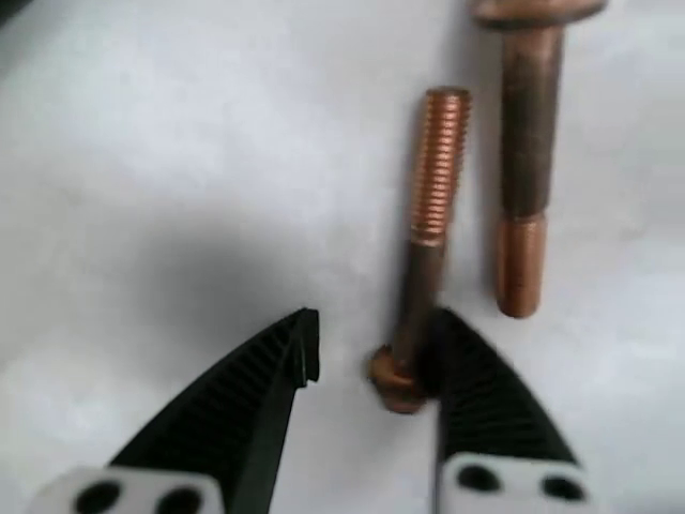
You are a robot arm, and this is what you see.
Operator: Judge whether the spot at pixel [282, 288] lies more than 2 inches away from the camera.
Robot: Yes.
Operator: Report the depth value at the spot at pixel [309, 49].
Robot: Its depth is about 3.9 inches.
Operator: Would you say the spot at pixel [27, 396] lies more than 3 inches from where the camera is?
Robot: Yes.
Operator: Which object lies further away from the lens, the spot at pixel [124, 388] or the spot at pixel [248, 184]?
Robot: The spot at pixel [124, 388] is further away.
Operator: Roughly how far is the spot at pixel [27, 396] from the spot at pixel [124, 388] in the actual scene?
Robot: approx 1.2 inches
